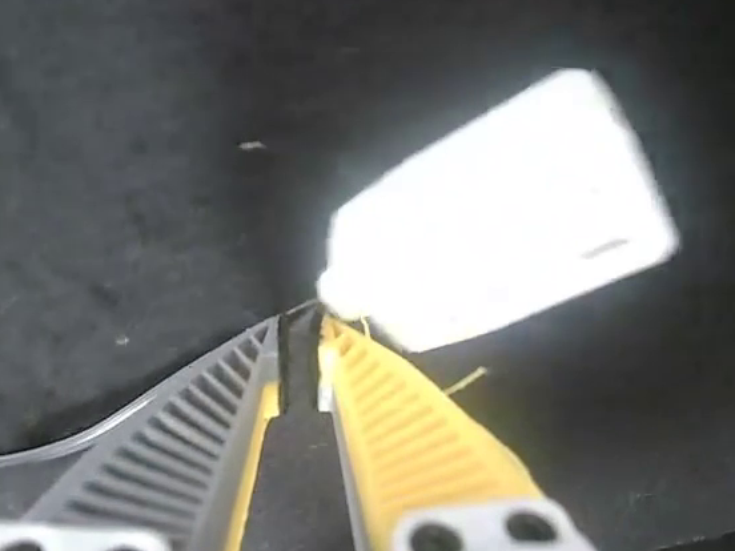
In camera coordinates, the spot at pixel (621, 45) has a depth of 4.1 inches.
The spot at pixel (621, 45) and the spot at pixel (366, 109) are 1.7 inches apart.
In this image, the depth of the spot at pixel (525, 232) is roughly 4.5 inches.
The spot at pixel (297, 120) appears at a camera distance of 4.2 inches.
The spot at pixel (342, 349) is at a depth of 4.5 inches.
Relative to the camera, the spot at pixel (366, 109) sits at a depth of 4.2 inches.
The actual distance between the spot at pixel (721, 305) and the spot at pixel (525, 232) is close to 2.2 inches.
